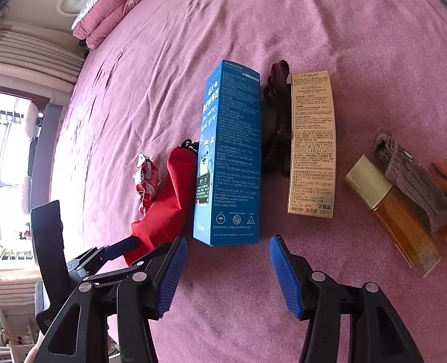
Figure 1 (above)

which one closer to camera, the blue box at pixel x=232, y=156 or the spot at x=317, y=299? spot at x=317, y=299
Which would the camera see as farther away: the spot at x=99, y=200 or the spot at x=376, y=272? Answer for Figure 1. spot at x=99, y=200
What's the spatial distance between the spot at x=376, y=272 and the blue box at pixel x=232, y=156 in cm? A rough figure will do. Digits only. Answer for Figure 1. 17
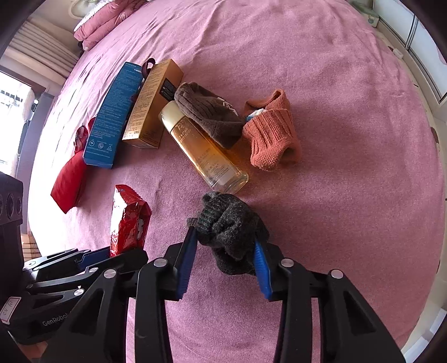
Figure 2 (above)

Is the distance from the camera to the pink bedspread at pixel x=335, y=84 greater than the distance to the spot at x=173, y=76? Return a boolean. False
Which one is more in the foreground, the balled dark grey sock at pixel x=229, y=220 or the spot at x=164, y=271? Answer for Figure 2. spot at x=164, y=271
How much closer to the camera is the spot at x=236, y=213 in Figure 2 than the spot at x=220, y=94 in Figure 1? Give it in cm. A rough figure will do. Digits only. 5
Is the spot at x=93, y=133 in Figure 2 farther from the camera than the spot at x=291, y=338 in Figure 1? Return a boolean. True
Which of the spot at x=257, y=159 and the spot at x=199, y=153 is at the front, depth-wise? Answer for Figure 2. spot at x=257, y=159
